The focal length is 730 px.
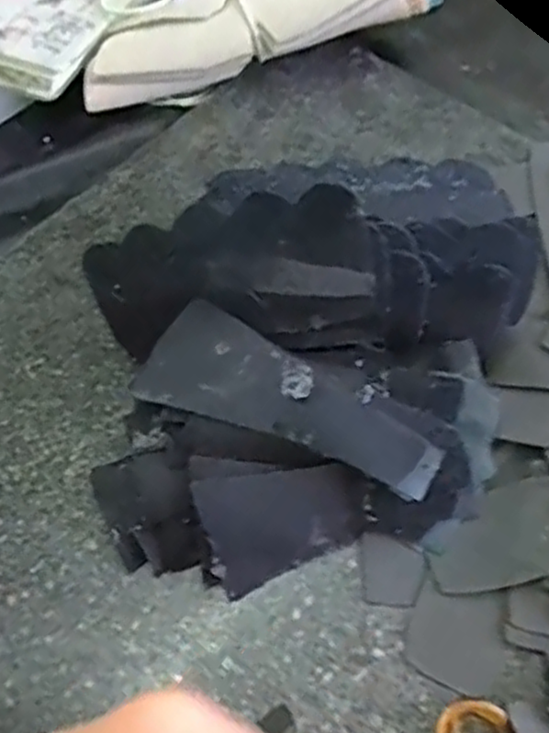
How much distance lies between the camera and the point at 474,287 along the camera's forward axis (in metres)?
0.258

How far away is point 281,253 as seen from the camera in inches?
10.06

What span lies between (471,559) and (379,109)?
9.25 inches

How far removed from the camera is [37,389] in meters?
0.300

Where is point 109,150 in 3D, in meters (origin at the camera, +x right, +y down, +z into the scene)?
(-0.089, -0.116, 0.393)

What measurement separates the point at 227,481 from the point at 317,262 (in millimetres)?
82

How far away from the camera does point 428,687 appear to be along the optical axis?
0.797 ft

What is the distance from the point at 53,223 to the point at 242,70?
0.137m

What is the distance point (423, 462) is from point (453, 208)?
103mm

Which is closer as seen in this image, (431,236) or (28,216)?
(431,236)

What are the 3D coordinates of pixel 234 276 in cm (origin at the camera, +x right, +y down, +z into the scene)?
(-1.4, -3.2, 26.4)

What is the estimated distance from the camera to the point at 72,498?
0.277m

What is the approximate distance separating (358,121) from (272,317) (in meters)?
0.158

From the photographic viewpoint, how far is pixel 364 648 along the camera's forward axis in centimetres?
25.0

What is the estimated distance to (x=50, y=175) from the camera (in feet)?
1.244

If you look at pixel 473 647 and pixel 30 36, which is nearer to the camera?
pixel 473 647

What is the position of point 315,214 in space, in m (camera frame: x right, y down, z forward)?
(0.014, -0.051, 0.248)

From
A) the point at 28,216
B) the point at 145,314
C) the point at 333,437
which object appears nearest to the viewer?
the point at 333,437

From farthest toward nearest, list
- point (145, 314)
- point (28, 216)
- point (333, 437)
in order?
point (28, 216) > point (145, 314) > point (333, 437)

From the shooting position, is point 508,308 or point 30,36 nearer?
point 508,308

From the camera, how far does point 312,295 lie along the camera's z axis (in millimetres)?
260

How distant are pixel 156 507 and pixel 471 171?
0.184m

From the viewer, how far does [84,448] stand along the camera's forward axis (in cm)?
28.7
